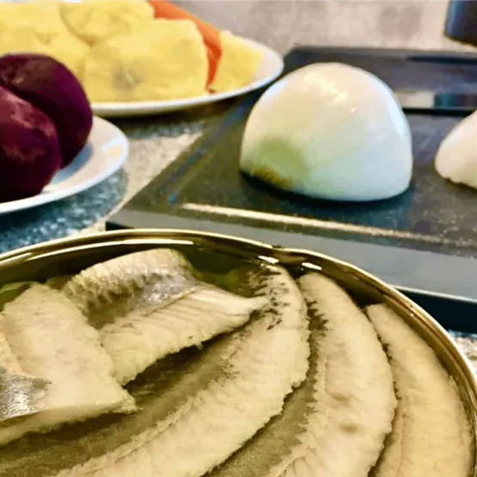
<question>distance camera the herring fillet at pixel x=82, y=435
No need to be exact.</question>
<answer>313 mm</answer>
<question>From where this photo was taken, how far away is the fish fillet with silver skin at pixel x=10, y=371? No need to be exact.</question>
<answer>325 mm</answer>
<question>Would you say the peeled potato at pixel x=148, y=64 sits under 900 mm away from the camera?</question>
<answer>yes</answer>
<question>What is the direct line distance between the white plate at pixel x=170, y=106 and the herring fillet at pixel x=82, y=435? No need to be exact.</question>
<answer>308 mm</answer>
<question>Estimate the camera's range to the white plate at pixel x=170, y=106. No need to be exact.</question>
<answer>578 mm</answer>
<question>depth check: pixel x=187, y=62 vs pixel x=282, y=141, which is farther</question>
<answer>pixel x=187, y=62</answer>
<question>How far back from the lens is pixel x=205, y=379? No need to be exact.</question>
<answer>329 mm</answer>
